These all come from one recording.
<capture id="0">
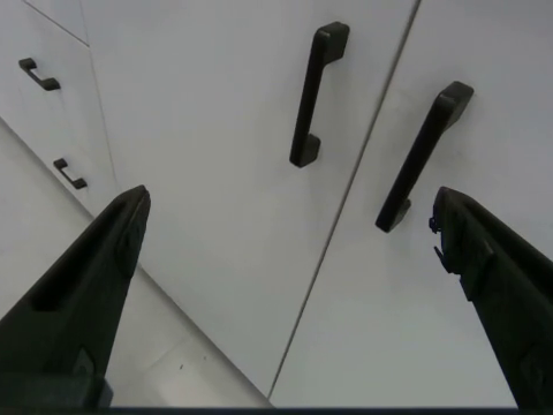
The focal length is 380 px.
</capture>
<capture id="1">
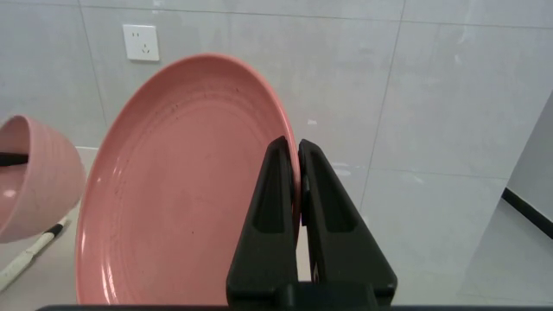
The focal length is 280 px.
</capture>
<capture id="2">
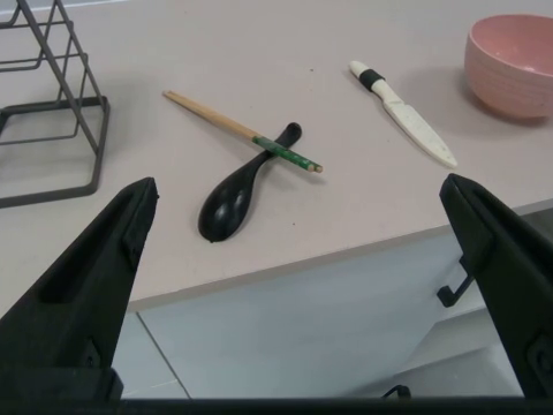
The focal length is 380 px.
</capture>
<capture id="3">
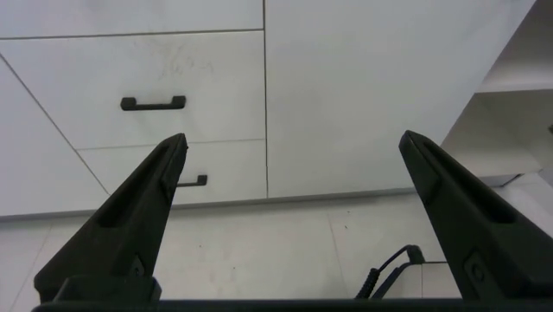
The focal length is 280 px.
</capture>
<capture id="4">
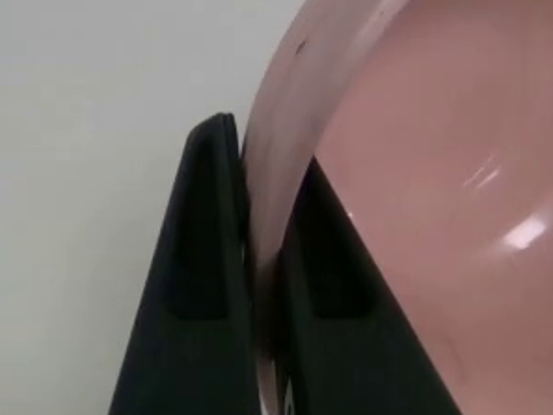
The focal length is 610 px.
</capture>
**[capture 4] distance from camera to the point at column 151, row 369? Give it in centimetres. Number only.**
7.1

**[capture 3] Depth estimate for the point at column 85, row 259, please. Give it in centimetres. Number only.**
6.9

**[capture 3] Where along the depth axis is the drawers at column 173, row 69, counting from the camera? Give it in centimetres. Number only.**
43.1

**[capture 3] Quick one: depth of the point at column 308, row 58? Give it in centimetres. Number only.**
43.6

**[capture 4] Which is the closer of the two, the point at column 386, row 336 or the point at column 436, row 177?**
point at column 386, row 336

